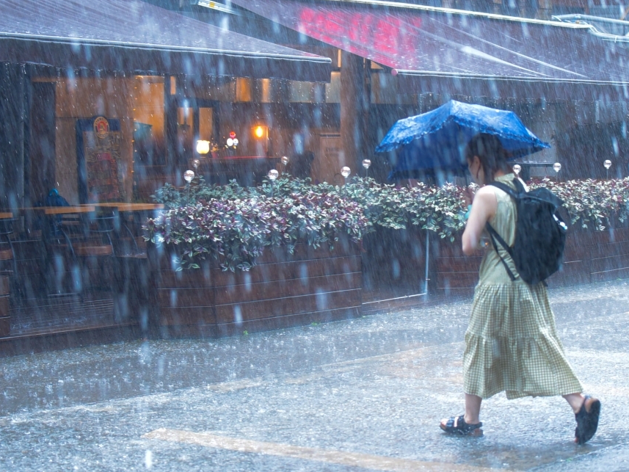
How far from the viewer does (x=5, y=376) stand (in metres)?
6.69

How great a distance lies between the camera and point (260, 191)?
31.8ft

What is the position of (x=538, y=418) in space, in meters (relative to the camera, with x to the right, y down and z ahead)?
(1.36, 1.11, 5.38)

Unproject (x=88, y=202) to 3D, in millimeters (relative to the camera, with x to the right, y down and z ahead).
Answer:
(-3494, -510, 13646)

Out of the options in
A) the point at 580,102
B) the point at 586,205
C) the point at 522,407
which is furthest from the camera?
the point at 580,102

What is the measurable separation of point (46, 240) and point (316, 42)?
5751 mm

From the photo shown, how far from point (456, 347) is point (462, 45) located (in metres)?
7.07

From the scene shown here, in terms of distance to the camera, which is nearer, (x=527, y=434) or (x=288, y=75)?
(x=527, y=434)

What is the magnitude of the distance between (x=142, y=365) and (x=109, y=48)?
3.03 metres

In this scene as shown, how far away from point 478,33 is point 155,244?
352 inches

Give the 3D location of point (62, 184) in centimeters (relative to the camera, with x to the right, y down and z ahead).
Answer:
(-383, -78, 1343)

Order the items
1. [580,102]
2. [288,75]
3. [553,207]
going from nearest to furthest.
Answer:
[553,207] < [288,75] < [580,102]

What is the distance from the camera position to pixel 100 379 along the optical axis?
6.64 m

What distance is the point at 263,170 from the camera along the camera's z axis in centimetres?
1475

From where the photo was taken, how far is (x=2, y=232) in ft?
31.6

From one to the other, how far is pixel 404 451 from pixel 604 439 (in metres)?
1.11

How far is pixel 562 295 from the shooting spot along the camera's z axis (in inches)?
418

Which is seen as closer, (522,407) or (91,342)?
(522,407)

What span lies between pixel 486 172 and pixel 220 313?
3.84 meters

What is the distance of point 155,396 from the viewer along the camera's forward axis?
612 cm

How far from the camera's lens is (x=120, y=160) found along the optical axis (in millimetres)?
14133

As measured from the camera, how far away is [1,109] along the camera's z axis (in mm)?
12298

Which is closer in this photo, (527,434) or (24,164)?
(527,434)
